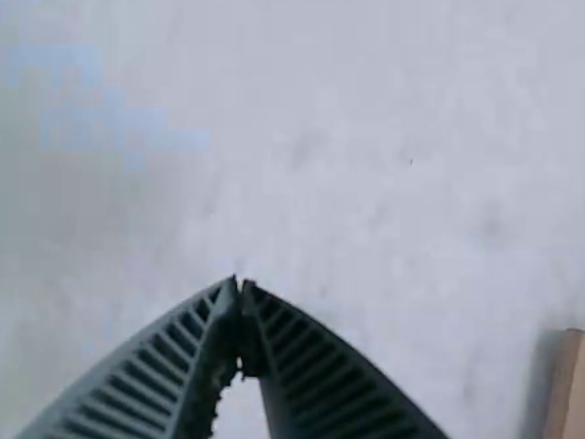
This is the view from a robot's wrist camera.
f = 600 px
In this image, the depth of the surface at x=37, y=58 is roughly 172 millimeters.
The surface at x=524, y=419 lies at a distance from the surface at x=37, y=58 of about 175 millimeters.
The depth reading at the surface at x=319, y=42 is 181 millimeters.
